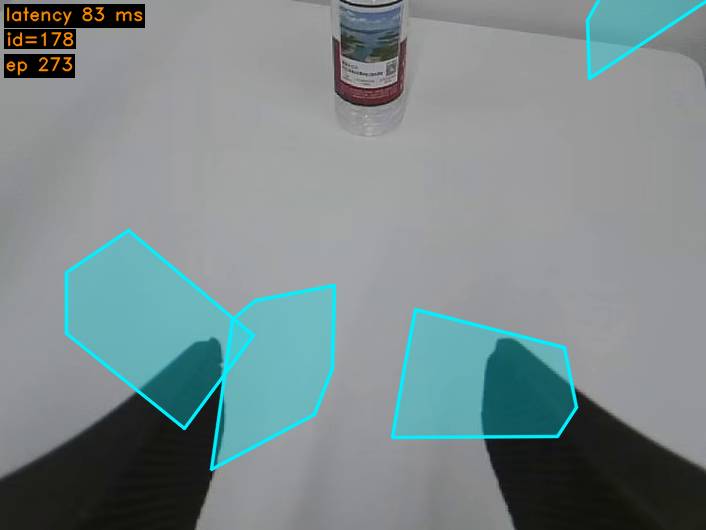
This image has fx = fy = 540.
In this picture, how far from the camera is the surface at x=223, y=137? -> about 49.5 cm
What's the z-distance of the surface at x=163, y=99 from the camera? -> about 52.8 cm
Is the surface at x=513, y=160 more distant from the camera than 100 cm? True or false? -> false
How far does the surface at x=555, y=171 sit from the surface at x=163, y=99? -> about 37.1 cm
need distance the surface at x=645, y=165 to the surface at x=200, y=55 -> about 44.6 cm
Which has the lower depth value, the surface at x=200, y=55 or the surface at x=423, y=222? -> the surface at x=423, y=222
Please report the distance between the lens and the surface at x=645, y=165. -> about 47.0 cm
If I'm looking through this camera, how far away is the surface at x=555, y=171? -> about 46.6 cm
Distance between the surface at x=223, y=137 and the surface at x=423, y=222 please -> about 20.2 cm
